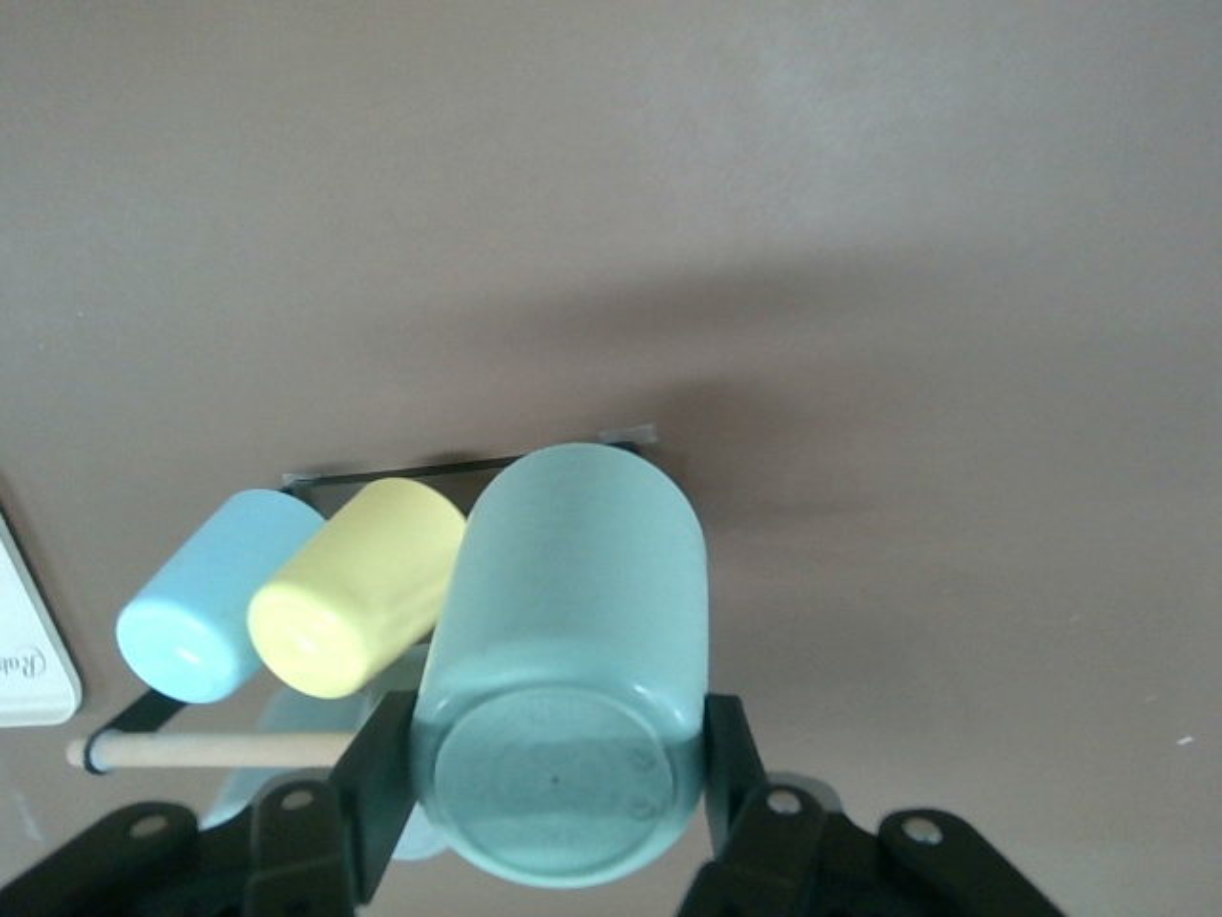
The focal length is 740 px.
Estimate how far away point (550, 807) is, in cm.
13.5
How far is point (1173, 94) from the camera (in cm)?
31.6
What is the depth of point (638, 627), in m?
0.14
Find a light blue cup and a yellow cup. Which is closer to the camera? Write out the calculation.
Light blue cup: at (558, 772), depth: about 13.2 cm
Yellow cup: at (358, 593), depth: about 29.3 cm
Depths: 13.2 < 29.3
Closer: light blue cup
